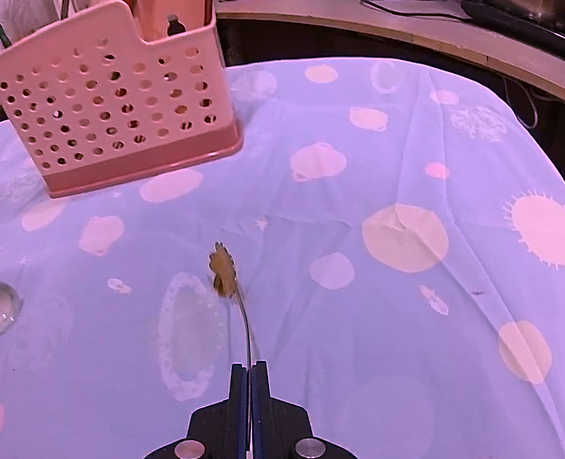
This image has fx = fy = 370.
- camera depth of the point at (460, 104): 31.4 cm
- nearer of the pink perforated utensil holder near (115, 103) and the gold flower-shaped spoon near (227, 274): the gold flower-shaped spoon
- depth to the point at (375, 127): 29.9 cm
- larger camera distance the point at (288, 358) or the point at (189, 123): the point at (189, 123)
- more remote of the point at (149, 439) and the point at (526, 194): the point at (526, 194)
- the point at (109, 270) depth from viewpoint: 21.7 cm
